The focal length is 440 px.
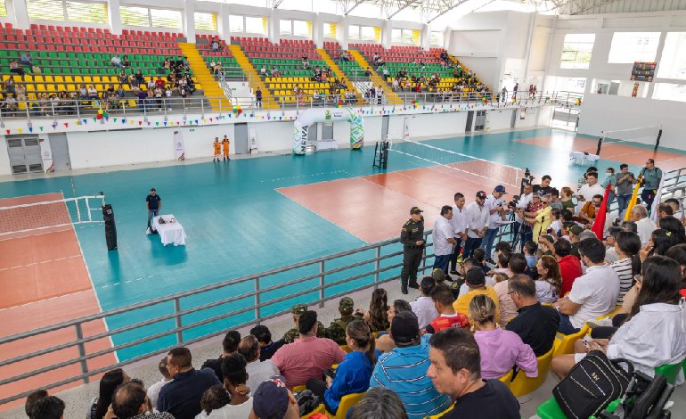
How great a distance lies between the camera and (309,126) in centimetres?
2567

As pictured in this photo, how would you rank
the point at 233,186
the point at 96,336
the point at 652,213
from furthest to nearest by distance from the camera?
the point at 233,186 > the point at 652,213 > the point at 96,336

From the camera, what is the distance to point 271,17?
3009cm

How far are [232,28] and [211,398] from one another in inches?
1200

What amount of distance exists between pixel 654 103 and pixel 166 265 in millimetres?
33802

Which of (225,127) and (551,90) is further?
(551,90)

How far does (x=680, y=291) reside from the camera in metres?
4.32

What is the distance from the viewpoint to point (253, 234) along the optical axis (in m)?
13.7

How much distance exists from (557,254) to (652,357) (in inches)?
107

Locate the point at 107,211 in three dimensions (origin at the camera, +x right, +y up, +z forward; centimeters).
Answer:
(-628, -6, 1182)

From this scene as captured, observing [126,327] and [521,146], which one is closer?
[126,327]

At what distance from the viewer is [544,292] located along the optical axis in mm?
5672

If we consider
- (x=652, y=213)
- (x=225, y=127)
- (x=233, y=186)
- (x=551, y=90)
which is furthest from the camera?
(x=551, y=90)

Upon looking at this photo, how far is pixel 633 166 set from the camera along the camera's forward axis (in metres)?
24.1

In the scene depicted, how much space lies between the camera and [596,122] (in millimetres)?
34312

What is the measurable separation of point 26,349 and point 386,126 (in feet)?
82.4

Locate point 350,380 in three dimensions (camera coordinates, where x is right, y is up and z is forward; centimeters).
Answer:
(7, -153, 397)

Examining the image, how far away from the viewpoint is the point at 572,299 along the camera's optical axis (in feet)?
17.4

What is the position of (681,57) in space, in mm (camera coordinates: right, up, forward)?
(22996, 10331, 30172)

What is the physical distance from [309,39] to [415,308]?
3054cm

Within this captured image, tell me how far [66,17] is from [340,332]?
27083mm

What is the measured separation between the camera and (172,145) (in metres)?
22.4

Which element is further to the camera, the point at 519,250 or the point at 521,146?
the point at 521,146
